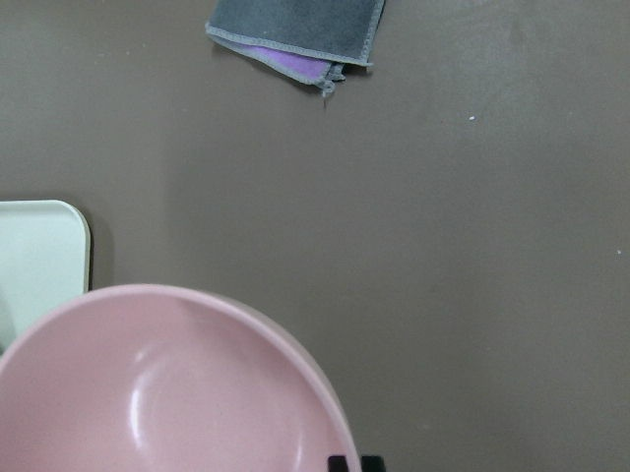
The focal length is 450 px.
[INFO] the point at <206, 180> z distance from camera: 369 mm
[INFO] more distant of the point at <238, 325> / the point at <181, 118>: the point at <181, 118>
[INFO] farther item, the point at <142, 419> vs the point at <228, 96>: the point at <228, 96>
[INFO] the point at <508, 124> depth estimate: 311 mm
